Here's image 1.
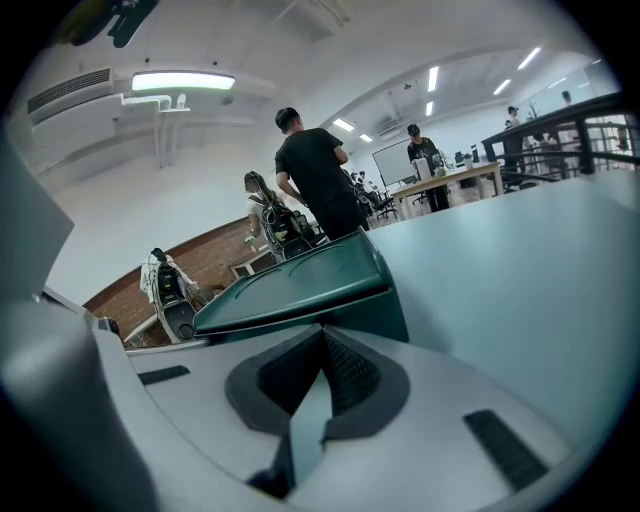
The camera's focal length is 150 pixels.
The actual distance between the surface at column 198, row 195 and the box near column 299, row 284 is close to 3.0 metres.
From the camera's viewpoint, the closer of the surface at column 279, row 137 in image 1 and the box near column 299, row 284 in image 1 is the box near column 299, row 284 in image 1.
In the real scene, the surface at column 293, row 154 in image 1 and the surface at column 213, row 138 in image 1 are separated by 2.7 metres, point to point.
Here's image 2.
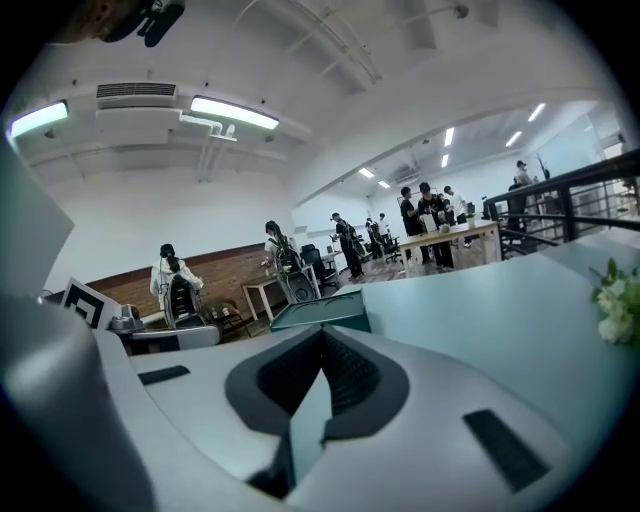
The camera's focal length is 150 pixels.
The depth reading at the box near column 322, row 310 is 0.4 metres.
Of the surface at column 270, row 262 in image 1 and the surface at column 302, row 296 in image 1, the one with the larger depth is the surface at column 270, row 262 in image 1.
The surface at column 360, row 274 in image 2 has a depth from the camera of 3.7 metres.
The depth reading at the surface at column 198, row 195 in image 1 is 2.0 metres.
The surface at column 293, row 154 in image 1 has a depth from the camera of 0.9 metres.
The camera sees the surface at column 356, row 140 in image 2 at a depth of 2.2 metres.
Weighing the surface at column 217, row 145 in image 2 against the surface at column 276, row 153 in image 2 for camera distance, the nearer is the surface at column 217, row 145 in image 2.
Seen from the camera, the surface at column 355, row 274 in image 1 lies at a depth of 0.1 metres.
